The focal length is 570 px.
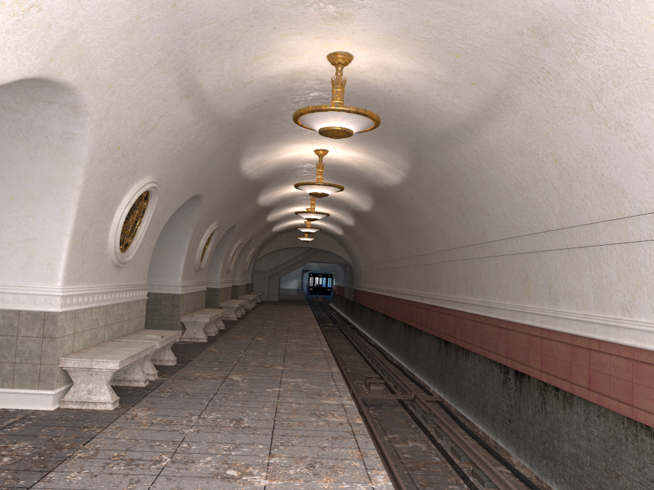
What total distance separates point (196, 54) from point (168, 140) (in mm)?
1732

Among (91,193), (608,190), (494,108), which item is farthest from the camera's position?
(494,108)

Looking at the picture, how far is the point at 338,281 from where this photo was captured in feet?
141

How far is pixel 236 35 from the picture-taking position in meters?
5.50

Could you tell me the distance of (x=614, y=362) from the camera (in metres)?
5.67

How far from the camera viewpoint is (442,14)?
16.9ft

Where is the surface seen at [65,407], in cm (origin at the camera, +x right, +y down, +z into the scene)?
(-265, 165, 574)

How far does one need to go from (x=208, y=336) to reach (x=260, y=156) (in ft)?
14.7

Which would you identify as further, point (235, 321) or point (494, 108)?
point (235, 321)

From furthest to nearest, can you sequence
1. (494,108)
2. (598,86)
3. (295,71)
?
1. (295,71)
2. (494,108)
3. (598,86)

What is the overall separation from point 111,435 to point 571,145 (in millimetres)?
5086

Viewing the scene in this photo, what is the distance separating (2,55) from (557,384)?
6.52 metres

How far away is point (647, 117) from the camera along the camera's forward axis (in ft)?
14.6

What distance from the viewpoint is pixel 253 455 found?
4.56m

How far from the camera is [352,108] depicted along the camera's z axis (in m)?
5.99

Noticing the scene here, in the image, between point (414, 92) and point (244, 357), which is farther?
point (244, 357)

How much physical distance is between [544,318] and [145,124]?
5.38 metres

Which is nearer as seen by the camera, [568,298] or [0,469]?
[0,469]

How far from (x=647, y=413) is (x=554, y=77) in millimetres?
3143

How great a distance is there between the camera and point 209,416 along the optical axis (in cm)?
573

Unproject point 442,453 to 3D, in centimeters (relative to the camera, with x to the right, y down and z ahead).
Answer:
(176, 318, 865)

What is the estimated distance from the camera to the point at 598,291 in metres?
6.00

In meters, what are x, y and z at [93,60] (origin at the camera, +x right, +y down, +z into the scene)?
(-1.82, -1.44, 4.41)
